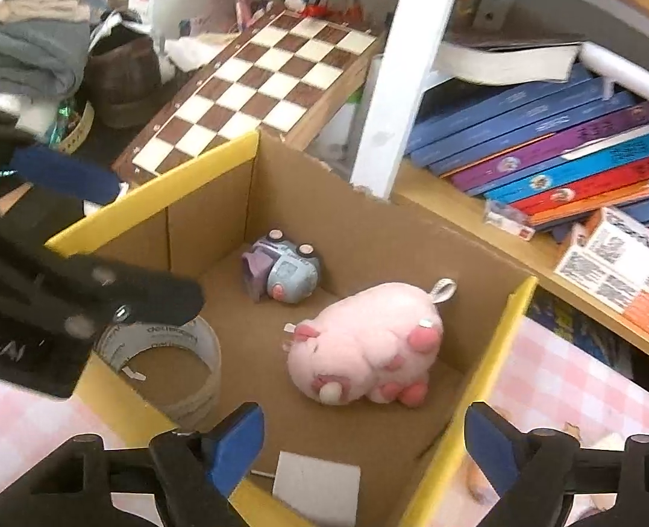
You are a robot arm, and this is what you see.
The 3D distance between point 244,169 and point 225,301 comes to 0.109 m.
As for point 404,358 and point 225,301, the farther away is point 225,301.
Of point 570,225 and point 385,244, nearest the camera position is point 385,244.
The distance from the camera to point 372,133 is 0.417 m.
